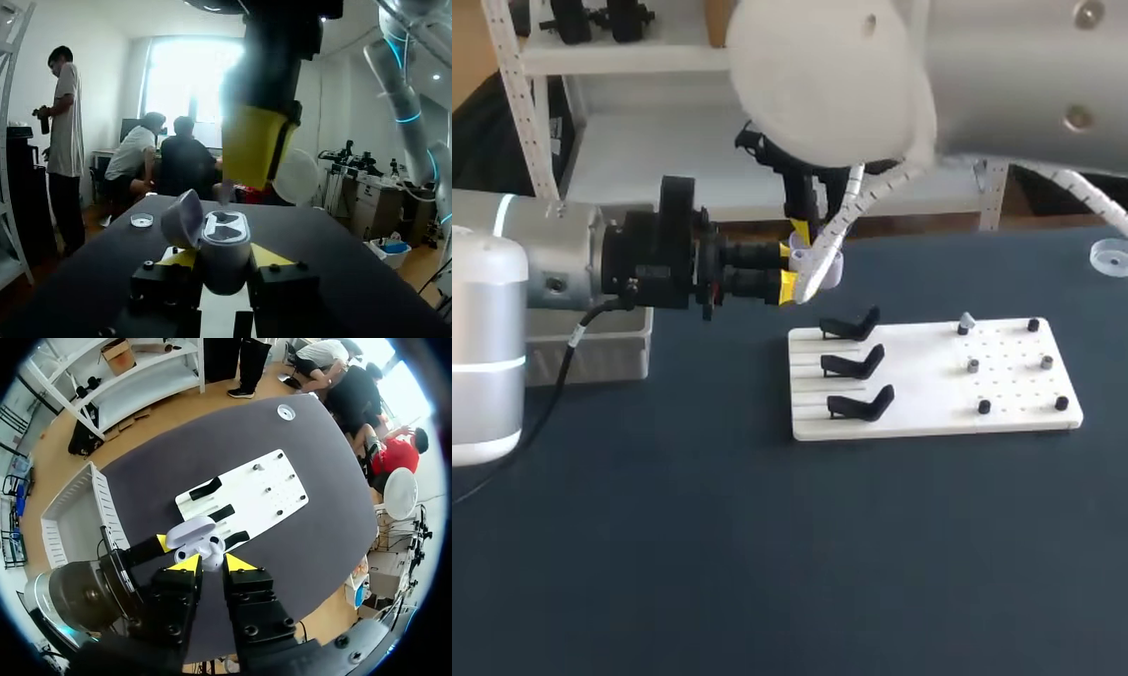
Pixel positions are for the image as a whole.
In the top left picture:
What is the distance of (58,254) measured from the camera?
45.82 inches

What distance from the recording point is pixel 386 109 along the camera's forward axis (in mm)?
2127

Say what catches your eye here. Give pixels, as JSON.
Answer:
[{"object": "white earbud case", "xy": [224, 233]}]

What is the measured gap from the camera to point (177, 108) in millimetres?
2897

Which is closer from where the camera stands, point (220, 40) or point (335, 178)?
point (335, 178)

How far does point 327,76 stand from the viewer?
8.892ft

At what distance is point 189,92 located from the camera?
2867 millimetres

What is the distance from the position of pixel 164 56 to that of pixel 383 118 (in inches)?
131.34

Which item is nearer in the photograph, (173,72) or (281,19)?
(281,19)

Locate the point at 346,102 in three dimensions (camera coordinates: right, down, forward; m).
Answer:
(1.734, -0.955, 2.521)

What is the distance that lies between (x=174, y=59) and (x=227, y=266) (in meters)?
3.296

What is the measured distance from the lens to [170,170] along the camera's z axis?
171.2 centimetres

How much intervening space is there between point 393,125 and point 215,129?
8.367 ft

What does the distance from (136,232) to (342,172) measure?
219.0 cm

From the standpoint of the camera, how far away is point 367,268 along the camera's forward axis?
33.5 cm

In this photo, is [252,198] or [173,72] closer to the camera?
[252,198]

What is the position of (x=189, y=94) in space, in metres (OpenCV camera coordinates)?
(-0.533, -1.090, 2.873)

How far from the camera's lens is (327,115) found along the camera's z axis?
2.758 metres
